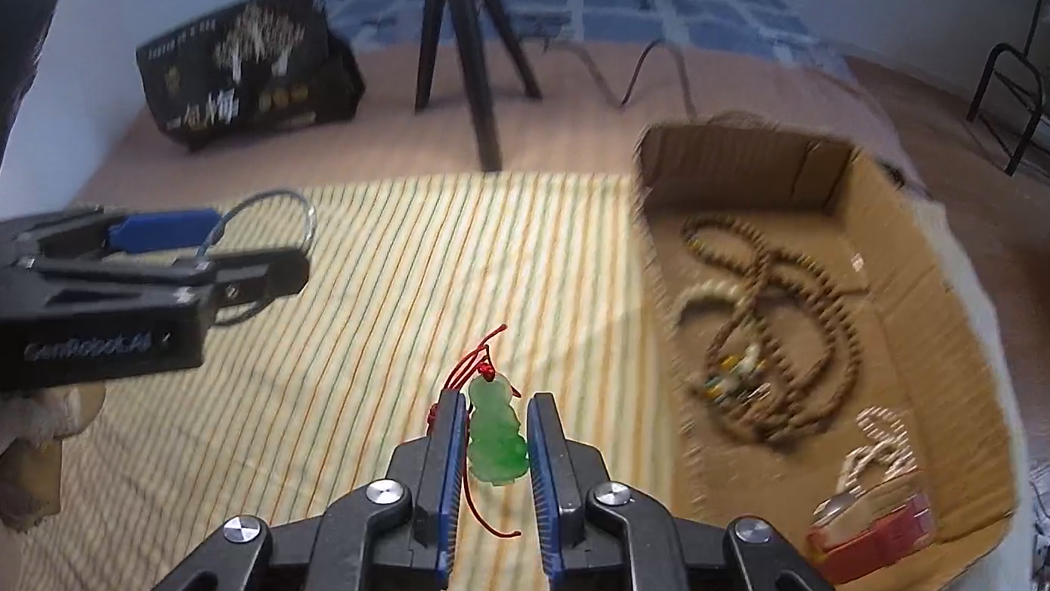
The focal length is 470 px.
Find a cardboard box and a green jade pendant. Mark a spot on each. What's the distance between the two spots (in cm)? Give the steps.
Cardboard box: pixel (818, 197), depth ≈ 26.4 cm
Green jade pendant: pixel (494, 440), depth ≈ 12.1 cm
Difference in the image plane ≈ 25.2 cm
Depth difference = 26.4 − 12.1 = 14.3 cm
Straight-line distance = √(difference in the image plane² + depth difference²) = √(25.2² + 14.3²) = 29.0 cm
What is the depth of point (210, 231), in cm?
19.4
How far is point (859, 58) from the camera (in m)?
1.163
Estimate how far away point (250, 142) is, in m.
0.421
